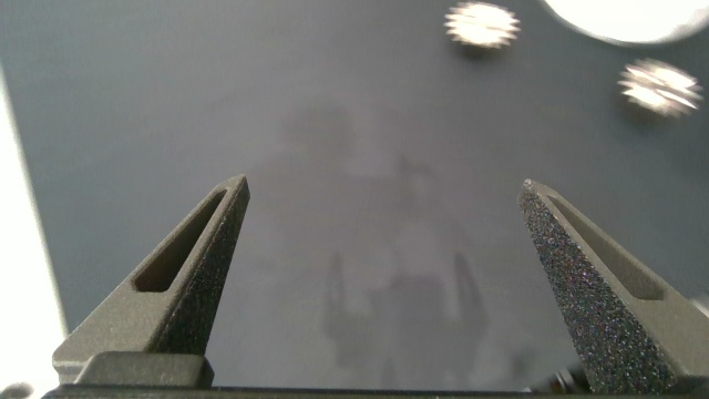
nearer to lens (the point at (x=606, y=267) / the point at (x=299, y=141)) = point at (x=606, y=267)
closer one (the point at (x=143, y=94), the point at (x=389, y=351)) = point at (x=389, y=351)
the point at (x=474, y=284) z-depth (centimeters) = 29.5
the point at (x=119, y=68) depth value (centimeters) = 36.6
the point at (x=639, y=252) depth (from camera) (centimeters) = 28.3
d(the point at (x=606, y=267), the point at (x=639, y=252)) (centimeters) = 26.2
